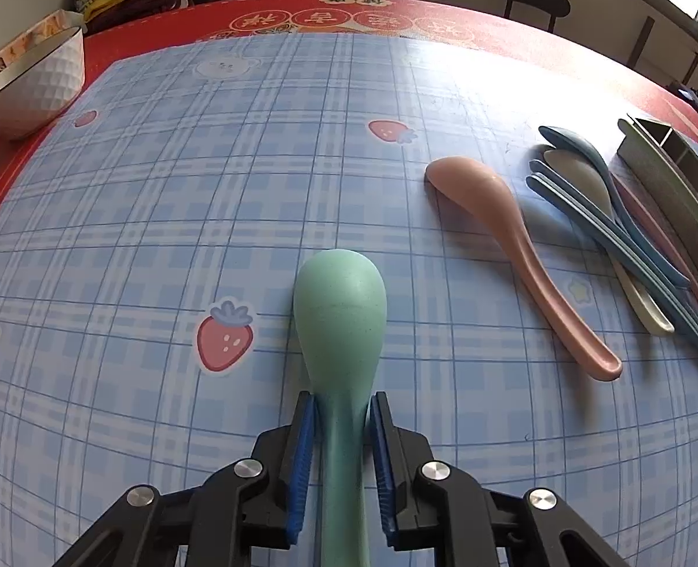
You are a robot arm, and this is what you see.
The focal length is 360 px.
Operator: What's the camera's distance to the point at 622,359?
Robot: 139 millimeters
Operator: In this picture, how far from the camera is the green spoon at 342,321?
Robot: 123 millimeters
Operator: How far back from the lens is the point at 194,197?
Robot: 178 millimeters
